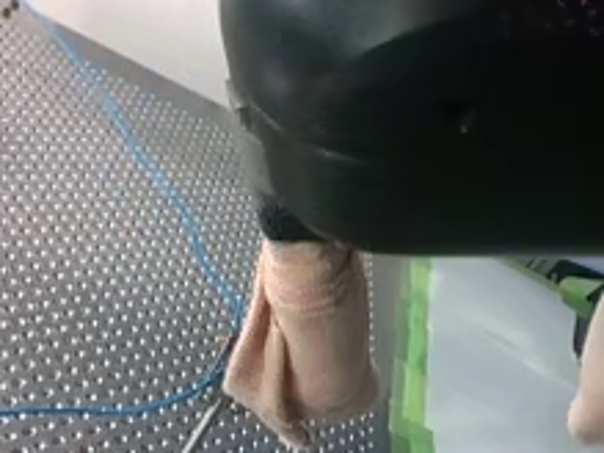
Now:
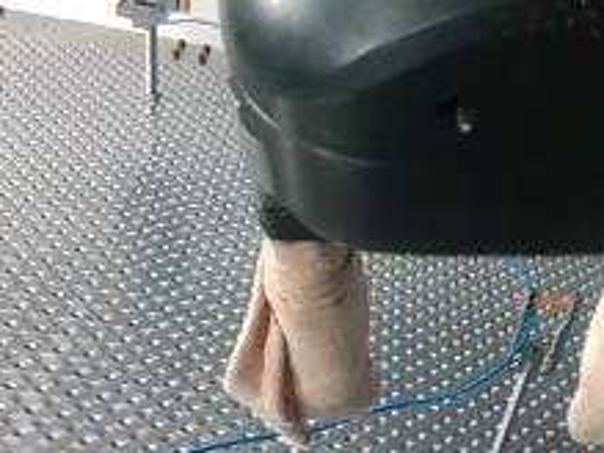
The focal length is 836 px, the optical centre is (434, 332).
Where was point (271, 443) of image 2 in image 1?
out of view
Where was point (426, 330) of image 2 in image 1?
[149, 343]
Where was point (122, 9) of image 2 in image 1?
out of view
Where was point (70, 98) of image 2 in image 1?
out of view
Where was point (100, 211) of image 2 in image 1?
out of view
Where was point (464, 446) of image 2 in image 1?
out of view
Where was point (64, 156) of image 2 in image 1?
out of view
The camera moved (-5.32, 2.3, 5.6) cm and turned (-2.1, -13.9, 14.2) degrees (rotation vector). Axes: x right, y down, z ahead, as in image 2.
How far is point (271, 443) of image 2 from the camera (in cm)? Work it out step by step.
In image 1: out of view, so can't triangulate
Depth by eye ~ 57.8 cm
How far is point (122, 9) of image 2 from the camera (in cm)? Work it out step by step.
In image 1: out of view, so can't triangulate
Depth by eye ~ 80.2 cm
